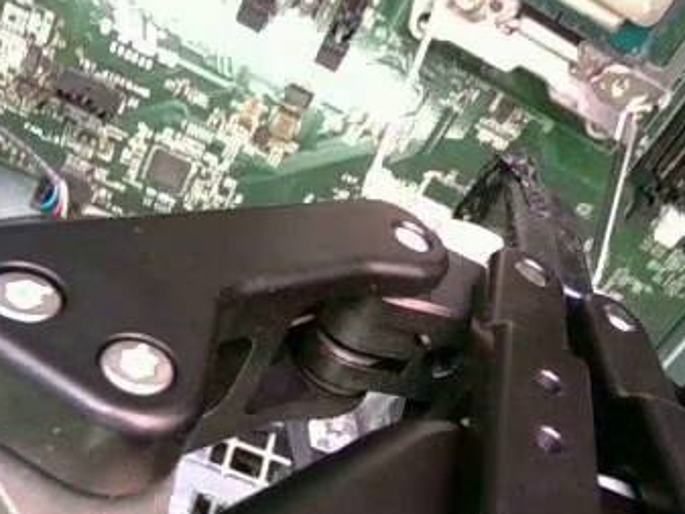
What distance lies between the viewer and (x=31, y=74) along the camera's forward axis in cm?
23.0

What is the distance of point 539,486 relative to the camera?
0.075 meters

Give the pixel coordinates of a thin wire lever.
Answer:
(620, 177)

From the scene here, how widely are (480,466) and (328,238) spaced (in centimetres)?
4.1

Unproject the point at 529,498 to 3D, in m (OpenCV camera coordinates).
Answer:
(0.018, 0.023, 0.073)

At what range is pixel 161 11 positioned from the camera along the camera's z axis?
0.716 ft

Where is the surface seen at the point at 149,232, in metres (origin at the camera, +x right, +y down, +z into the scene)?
(-0.021, -0.003, 0.094)

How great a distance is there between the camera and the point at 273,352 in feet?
0.352

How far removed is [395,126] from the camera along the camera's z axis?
22.8 cm

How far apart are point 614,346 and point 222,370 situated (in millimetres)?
58

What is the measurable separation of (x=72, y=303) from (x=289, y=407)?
0.040 metres

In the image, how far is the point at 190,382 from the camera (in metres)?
0.076

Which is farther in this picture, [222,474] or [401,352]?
[222,474]

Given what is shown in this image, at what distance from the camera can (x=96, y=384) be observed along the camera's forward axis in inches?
2.79

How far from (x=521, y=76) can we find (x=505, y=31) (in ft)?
0.055

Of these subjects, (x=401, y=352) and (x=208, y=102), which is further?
(x=208, y=102)

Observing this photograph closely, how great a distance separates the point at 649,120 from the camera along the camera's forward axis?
0.218 metres

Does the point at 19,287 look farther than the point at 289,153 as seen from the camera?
No
